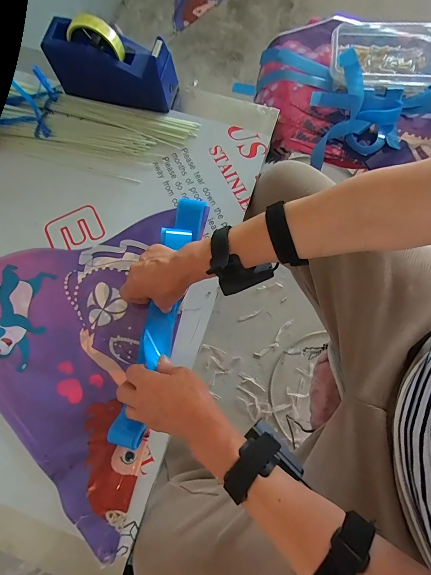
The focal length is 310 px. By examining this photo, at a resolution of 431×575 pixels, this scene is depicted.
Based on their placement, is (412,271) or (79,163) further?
(79,163)

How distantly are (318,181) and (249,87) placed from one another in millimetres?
804

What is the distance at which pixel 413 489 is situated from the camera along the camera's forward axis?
306mm

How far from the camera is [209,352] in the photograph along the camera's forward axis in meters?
0.925

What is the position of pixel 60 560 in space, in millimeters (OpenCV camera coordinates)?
(-206, 364, 418)

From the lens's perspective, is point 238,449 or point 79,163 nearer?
point 238,449

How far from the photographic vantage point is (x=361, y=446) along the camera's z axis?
367mm

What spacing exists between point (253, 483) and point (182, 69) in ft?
4.207

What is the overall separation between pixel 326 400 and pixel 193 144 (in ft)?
1.561

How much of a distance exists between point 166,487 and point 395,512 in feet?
0.966

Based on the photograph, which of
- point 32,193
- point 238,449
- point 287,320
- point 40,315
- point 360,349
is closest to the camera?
point 238,449

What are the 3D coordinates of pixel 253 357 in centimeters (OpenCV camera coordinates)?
(11.3, 20.7, 92.4)

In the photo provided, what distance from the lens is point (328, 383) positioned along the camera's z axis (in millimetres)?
474

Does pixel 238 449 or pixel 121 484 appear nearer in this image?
pixel 238 449

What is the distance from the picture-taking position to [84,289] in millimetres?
508

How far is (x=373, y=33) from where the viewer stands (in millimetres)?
559

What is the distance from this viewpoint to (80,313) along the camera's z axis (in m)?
0.498

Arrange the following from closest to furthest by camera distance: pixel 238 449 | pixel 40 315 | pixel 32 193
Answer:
1. pixel 238 449
2. pixel 40 315
3. pixel 32 193

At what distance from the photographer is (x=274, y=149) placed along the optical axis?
24.50 inches

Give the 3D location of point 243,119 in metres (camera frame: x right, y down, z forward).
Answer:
(0.050, -0.299, 0.558)

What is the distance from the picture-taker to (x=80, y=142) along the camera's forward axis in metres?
0.559

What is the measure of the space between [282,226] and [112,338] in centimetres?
31.3

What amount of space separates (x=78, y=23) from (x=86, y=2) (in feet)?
2.798
